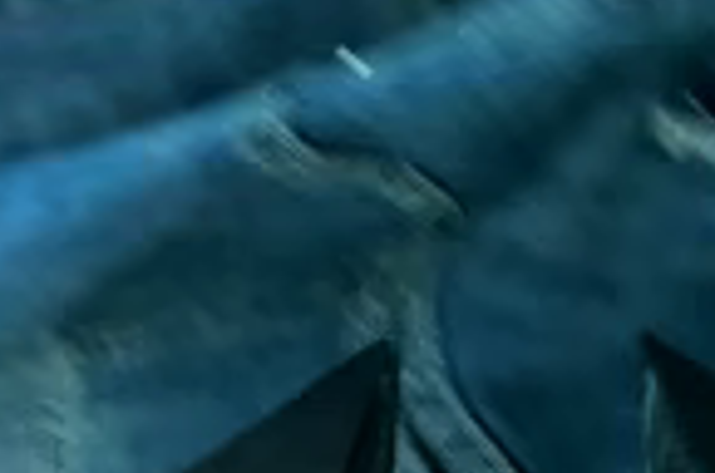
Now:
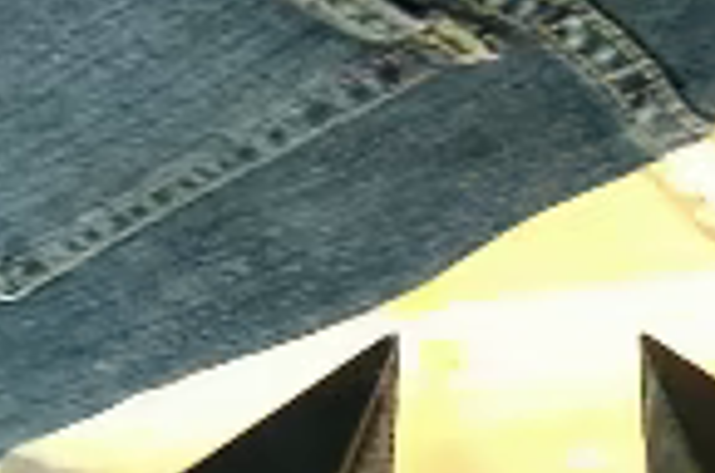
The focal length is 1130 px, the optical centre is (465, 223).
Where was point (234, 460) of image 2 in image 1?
on the gripper
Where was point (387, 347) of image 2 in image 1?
on the gripper
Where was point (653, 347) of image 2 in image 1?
on the gripper
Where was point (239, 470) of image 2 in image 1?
on the gripper
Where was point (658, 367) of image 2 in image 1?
on the gripper
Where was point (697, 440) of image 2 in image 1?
on the gripper
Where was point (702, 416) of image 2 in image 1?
on the gripper
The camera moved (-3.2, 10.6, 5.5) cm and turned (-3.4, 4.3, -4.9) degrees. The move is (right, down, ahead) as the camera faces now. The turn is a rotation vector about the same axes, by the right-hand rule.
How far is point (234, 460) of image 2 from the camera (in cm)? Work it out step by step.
Same point in image 1: it moves with the camera, so can't triangulate
Depth ≈ 12.1 cm
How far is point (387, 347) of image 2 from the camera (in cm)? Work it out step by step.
Same point in image 1: it moves with the camera, so can't triangulate
Depth ≈ 16.1 cm
